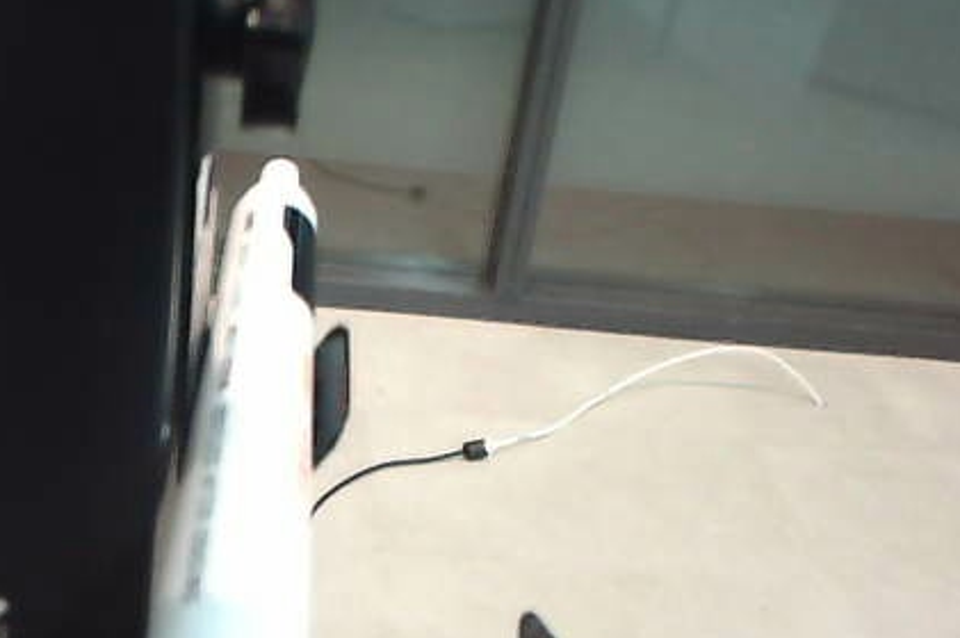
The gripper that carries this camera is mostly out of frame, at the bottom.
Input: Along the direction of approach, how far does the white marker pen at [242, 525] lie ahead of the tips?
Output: 0.013 m along the approach axis.
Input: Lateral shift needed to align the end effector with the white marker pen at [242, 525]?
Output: Roughly 0.004 m to the left.
